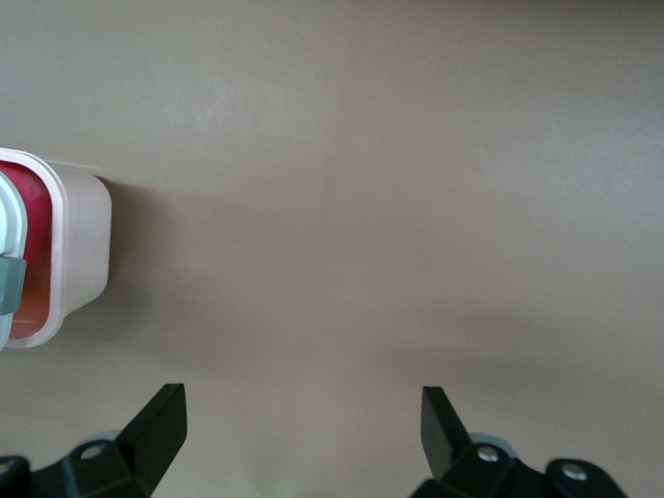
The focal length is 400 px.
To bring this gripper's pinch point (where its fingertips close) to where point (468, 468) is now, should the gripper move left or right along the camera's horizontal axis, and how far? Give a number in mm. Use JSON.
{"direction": "right", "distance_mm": 45}

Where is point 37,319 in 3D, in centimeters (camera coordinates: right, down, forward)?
(-34.7, 8.0, 46.4)

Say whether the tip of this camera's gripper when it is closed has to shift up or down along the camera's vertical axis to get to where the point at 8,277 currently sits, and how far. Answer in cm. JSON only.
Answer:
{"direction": "up", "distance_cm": 3.4}

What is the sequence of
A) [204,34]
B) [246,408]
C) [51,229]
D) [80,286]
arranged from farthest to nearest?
[246,408] → [204,34] → [80,286] → [51,229]

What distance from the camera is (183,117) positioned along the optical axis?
0.573 metres

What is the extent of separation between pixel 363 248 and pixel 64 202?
14.96 inches

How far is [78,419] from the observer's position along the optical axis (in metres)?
0.655

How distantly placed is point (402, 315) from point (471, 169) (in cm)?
23.2

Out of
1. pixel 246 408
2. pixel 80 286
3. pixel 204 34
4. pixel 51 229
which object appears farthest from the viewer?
pixel 246 408

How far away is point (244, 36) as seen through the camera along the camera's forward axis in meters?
0.551

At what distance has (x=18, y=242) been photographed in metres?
0.406

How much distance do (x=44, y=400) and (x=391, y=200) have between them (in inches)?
25.51

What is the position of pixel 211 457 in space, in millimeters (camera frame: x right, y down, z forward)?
(-202, 337, 651)

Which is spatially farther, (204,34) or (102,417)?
(102,417)

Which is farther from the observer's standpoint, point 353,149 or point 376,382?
point 376,382

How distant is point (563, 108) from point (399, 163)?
23.2 centimetres

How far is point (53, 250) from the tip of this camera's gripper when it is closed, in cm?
43.3

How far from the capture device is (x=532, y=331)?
1.934 feet

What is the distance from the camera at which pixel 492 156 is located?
0.556 meters

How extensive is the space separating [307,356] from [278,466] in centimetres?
19.7

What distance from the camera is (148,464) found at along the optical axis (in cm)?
11.9

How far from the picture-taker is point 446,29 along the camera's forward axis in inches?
21.06

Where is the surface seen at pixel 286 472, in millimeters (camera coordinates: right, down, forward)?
(-78, 361, 648)

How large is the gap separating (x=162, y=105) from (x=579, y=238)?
62.4 centimetres

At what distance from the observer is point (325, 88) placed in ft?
1.823

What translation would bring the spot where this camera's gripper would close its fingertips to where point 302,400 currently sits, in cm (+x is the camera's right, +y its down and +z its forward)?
(-4.0, 17.6, 46.3)

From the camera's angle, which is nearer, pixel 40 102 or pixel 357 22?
pixel 357 22
